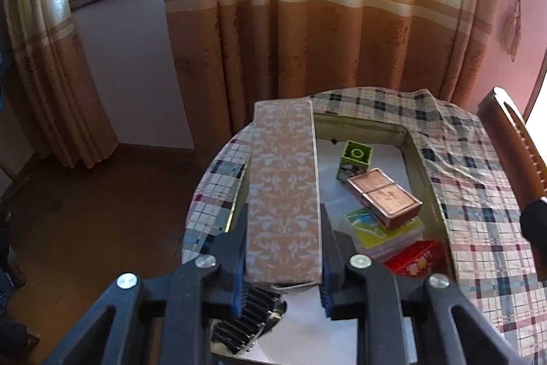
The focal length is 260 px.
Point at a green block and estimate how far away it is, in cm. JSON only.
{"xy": [355, 157], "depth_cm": 27.6}
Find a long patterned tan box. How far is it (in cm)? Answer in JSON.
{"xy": [284, 234], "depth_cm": 8.2}
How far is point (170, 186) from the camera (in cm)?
105.9
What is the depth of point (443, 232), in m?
0.199
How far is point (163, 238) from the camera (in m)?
0.871
